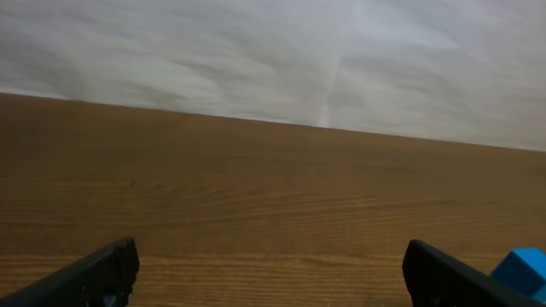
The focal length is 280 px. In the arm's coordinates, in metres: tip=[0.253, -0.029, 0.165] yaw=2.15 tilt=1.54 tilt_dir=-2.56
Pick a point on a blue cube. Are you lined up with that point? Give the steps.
Blue cube: at (521, 272)
Where the gripper would land, going straight down: below the picture
Gap right in the picture ~ 0.207 m
Gap up in the picture ~ 0.081 m
Picture right, in the arm's axes = (cos(yaw), sin(yaw)) = (cos(2.15), sin(2.15)) = (-0.547, 0.837)
Picture up, in the arm's axes = (-sin(yaw), cos(yaw)) = (-0.837, -0.547)
Move = gap right * picture right + gap up * picture up = 0.207 * (-0.547, 0.837) + 0.081 * (-0.837, -0.547) = (-0.181, 0.129) m
New position = tip + move = (0.253, -0.029) + (-0.181, 0.129) = (0.072, 0.100) m
Length of the move = sqrt((-0.181)**2 + 0.129**2) = 0.222 m
Lined up (within 0.02 m)? 0.222 >= 0.02, so no
